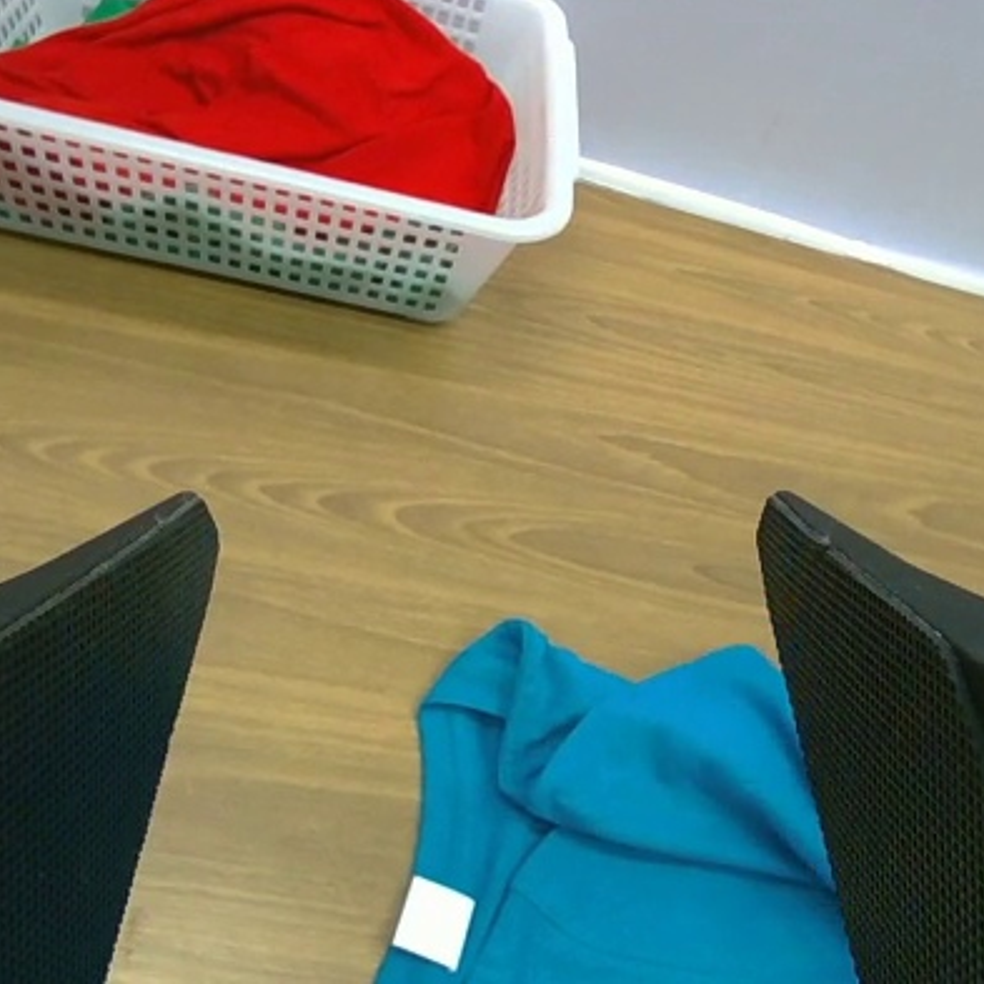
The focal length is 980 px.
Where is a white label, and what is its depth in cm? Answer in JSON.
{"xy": [434, 922], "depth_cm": 34.4}
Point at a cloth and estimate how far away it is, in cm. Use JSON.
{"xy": [629, 835], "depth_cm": 38.1}
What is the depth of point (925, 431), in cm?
61.6
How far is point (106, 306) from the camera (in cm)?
49.5
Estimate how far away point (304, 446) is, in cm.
47.3
